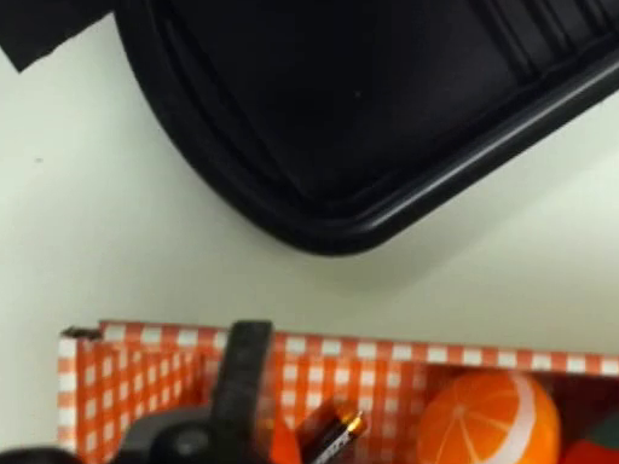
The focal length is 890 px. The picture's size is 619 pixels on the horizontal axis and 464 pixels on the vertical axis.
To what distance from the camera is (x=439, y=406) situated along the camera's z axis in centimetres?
33.5

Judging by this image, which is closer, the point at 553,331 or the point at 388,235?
the point at 388,235

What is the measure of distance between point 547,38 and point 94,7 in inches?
6.99

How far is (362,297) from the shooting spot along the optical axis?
1.192 feet

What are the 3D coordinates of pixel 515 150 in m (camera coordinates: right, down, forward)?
(0.078, -0.031, 0.331)

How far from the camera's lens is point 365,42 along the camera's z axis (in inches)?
13.72

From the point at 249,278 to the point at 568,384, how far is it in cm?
13.7

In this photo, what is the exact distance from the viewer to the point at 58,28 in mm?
350

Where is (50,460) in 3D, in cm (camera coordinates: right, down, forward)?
(-3.2, 2.8, 11.0)

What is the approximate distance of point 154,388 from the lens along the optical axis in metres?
0.320

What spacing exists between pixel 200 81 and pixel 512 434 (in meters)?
0.173

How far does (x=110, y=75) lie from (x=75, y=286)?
86 millimetres

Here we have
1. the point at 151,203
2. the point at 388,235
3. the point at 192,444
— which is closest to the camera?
the point at 192,444

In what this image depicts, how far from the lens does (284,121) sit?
0.352 metres

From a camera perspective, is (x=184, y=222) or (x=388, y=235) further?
(x=184, y=222)

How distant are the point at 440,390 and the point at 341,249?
0.224 ft

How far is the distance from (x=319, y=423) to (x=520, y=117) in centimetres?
14.5

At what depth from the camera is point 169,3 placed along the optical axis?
34.1cm

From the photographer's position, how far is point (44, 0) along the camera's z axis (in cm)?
34.9

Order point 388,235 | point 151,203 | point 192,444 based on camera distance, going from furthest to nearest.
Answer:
point 151,203
point 388,235
point 192,444

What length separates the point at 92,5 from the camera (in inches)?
13.73

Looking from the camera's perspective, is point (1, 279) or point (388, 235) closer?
point (388, 235)

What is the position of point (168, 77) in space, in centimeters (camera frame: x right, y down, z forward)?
(-5.1, -5.6, 32.3)
